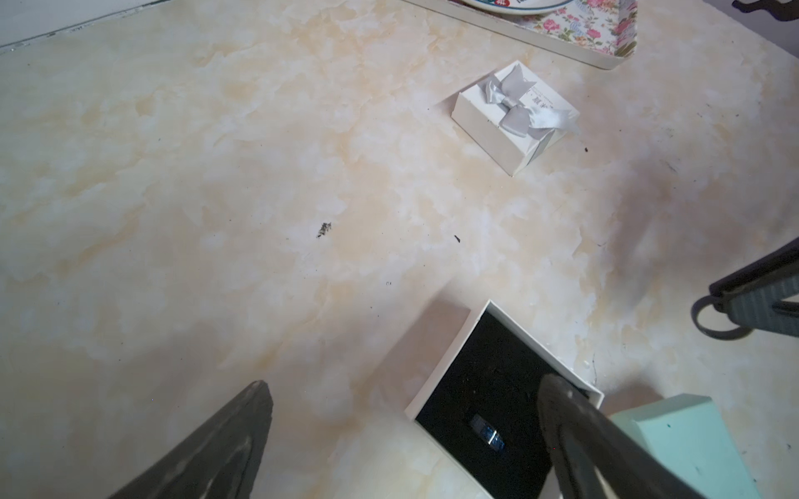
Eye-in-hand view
<question>Would the part of the floral tray @ (589, 30) be in the half of this photo touching the neighbouring image if the neighbour went on the right?
1) no
2) yes</question>
<answer>2</answer>
<question>If you listed the objects in the order a Hebrew reader scans a line, which comes last, the grey satin bow @ (522, 118) or the pale teal block @ (678, 427)?
1) the grey satin bow
2) the pale teal block</question>
<answer>1</answer>
<question>Which side edge of the image, left or right, would the grey satin bow @ (522, 118) reach if pushed sideways along the longest route out?
1) right
2) left</question>
<answer>2</answer>
<question>Which way should the gripper move sideways to bump into the pale teal block @ (678, 427), left or right, from the camera's view?
1) left
2) right</question>
<answer>2</answer>
